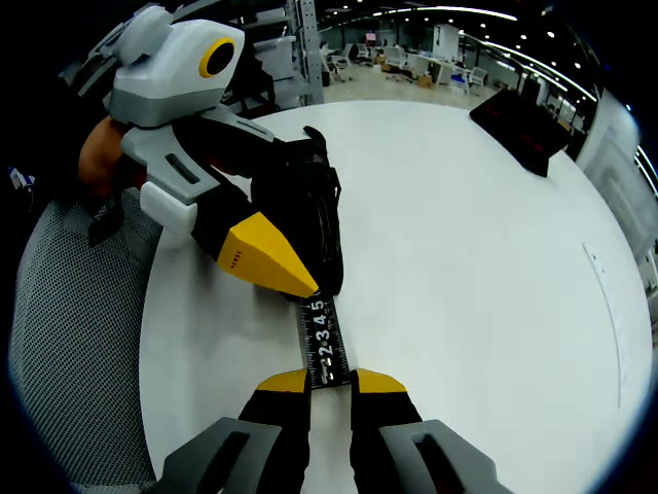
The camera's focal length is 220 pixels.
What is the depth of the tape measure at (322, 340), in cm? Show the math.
Physical size ≈ 2.2 cm
Endpoints: (303, 345), (342, 336)
Apparent size = sqrt((342 - 303)^2 + (345 - 336)^2) = 40 px
Depth = focal length * physical size / apparent size = 220 * 2.2 / 40 = 12.1 cm
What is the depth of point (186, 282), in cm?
16.2
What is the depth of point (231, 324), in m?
0.142
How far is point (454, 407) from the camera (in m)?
0.101
